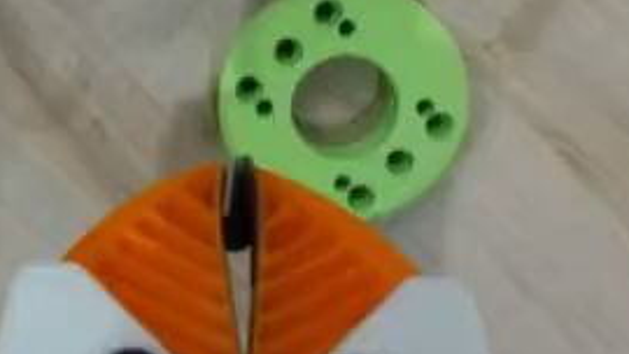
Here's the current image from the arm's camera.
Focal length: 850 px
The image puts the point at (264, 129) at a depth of 299 mm.
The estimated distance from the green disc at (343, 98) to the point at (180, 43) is 64 mm.
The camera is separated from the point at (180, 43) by 307 mm.
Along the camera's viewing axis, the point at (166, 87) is 311 mm out.
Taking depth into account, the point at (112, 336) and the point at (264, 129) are 157 mm apart.
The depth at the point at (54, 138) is 312 mm.
